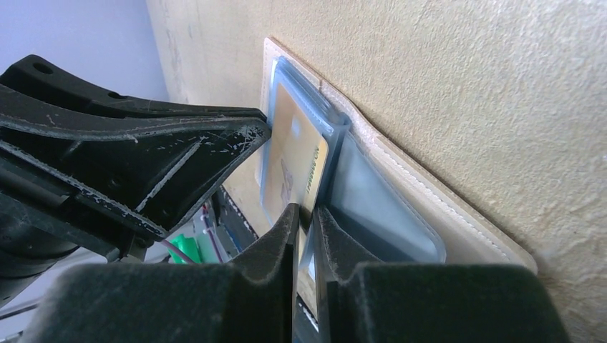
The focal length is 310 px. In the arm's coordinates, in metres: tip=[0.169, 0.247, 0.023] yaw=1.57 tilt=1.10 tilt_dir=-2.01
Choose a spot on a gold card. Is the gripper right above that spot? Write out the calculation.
Gold card: pixel (293, 167)
Where the gripper would land: (306, 208)
Error right in the picture ≈ -0.012 m
Error up in the picture ≈ 0.016 m
Picture right, in the arm's axes = (cos(yaw), sin(yaw)) = (cos(1.57), sin(1.57)) = (0.001, 1.000)
Picture up, in the arm's axes = (-sin(yaw), cos(yaw)) = (-1.000, 0.001)
Move = error right × picture right + error up × picture up = -0.012 × (0.001, 1.000) + 0.016 × (-1.000, 0.001) = (-0.016, -0.012) m
New position = tip + move = (0.169, 0.247) + (-0.016, -0.012) = (0.153, 0.235) m
Length of the move = √((-0.016)² + (-0.012)²) = 0.02000 m
Lined up (within 0.02 m)? 0.02000 ≥ 0.02, so no
